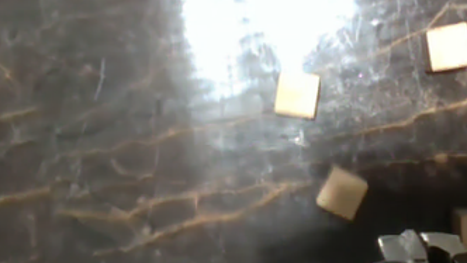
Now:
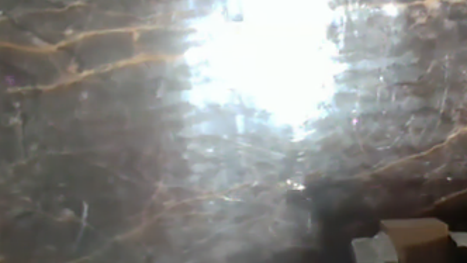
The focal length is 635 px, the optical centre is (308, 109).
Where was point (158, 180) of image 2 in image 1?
[160, 37]
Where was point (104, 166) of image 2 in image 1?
[115, 26]
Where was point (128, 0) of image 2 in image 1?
out of view
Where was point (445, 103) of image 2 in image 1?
out of view
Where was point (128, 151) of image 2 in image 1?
[134, 12]
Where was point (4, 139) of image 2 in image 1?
[30, 8]
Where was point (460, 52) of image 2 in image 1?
out of view
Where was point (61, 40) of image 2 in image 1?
out of view
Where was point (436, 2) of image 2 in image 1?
out of view
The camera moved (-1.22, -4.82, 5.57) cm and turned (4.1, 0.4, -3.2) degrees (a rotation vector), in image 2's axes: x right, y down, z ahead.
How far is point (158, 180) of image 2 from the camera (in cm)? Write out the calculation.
Match in image 1: (160, 37)
Lens distortion: small
Without the rotation = (160, 37) rotated by (-4.1, -0.4, 3.2) degrees = (159, 74)
Shift in y = 74 - 180 = -106 px
Pixels from centre = 74 - 109 = -35 px
Depth = (focal length × move down - pixels from centre × move ahead) / shift = (635 × (-4.82) - (-35) × 5.57) / (-106) = (-3060.7 - (-194.95)) / (-106) = -2865.75 / (-106) = 27.0 cm
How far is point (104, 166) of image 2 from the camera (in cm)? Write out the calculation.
Match in image 1: (115, 26)
Lens distortion: small
Without the rotation = (115, 26) rotated by (-4.1, -0.4, 3.2) degrees = (115, 61)
Shift in y = 61 - 166 = -105 px
Pixels from centre = 61 - 109 = -48 px
Depth = (focal length × move down - pixels from centre × move ahead) / shift = (635 × (-4.82) - (-48) × 5.57) / (-105) = (-3060.7 - (-267.36)) / (-105) = -2793.34 / (-105) = 26.6 cm
